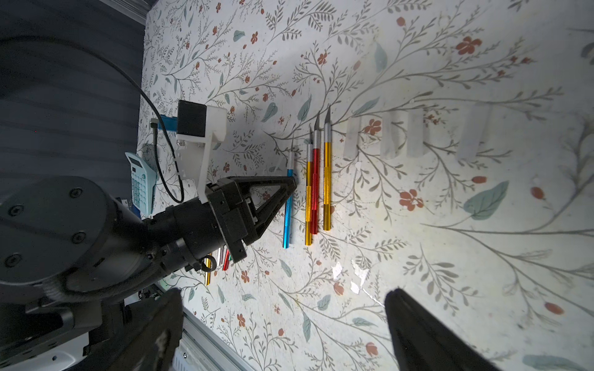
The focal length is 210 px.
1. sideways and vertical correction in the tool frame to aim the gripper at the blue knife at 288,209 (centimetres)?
Go 0.1 centimetres left and 5.9 centimetres down.
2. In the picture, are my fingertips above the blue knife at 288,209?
No.
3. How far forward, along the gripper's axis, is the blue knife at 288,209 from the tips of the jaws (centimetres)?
Still 16.1 centimetres.
